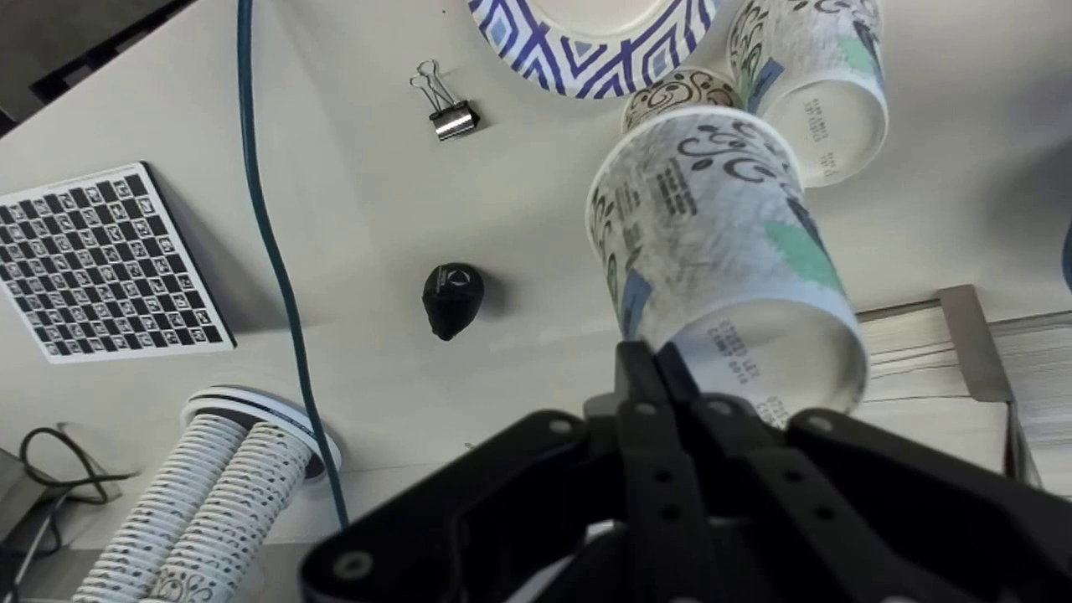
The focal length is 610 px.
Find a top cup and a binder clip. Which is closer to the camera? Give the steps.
Top cup: pixel (806, 55), depth ≈ 29.7 cm
Binder clip: pixel (456, 120), depth ≈ 45.4 cm
Depths: 29.7 < 45.4
Closer: top cup
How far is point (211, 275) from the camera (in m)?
0.668
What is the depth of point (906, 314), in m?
0.499
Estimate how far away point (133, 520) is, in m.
0.722
